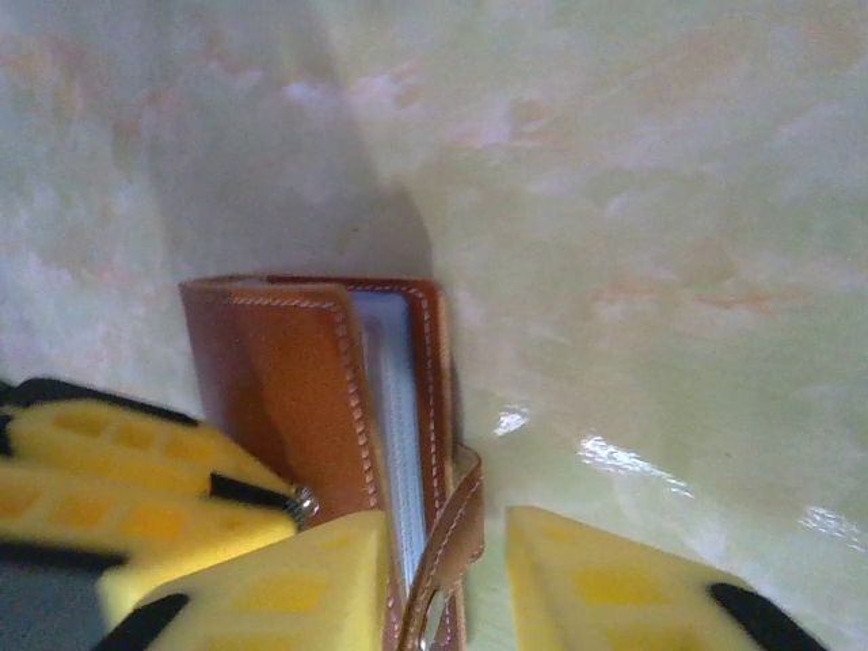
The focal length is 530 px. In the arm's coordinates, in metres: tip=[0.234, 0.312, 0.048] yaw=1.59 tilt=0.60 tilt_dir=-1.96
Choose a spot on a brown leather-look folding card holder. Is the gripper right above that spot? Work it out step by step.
Brown leather-look folding card holder: pixel (323, 373)
Where the gripper would land: (528, 456)
Error right in the image ~ -0.035 m
Error up in the image ~ 0.023 m
Image right, in the arm's axes = (cos(yaw), sin(yaw)) = (cos(1.59), sin(1.59)) = (-0.019, 1.000)
Image up, in the arm's axes = (-sin(yaw), cos(yaw)) = (-1.000, -0.019)
Move = error right * image right + error up * image up = -0.035 * (-0.019, 1.000) + 0.023 * (-1.000, -0.019) = (-0.022, -0.035) m
New position = tip + move = (0.234, 0.312) + (-0.022, -0.035) = (0.212, 0.277) m
Distance to move = sqrt((-0.022)**2 + (-0.035)**2) = 0.041 m
Lined up (within 0.02 m)? 0.041 >= 0.02, so no
